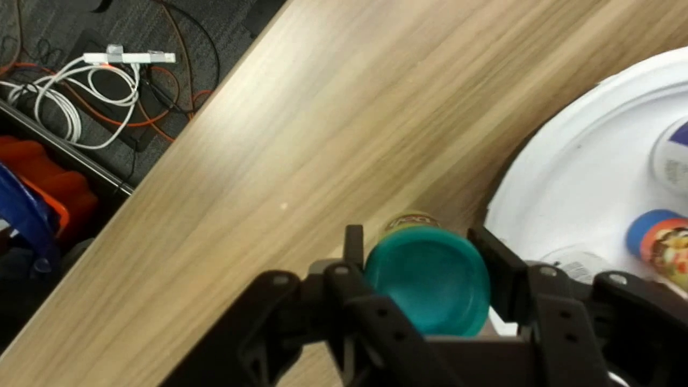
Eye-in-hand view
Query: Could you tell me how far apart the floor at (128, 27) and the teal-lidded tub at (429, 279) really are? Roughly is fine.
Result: ~1413 mm
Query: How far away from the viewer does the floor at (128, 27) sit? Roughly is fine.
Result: ~1236 mm
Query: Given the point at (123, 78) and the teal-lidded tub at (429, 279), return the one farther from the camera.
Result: The point at (123, 78)
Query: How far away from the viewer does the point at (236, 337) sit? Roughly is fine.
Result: ~93 mm
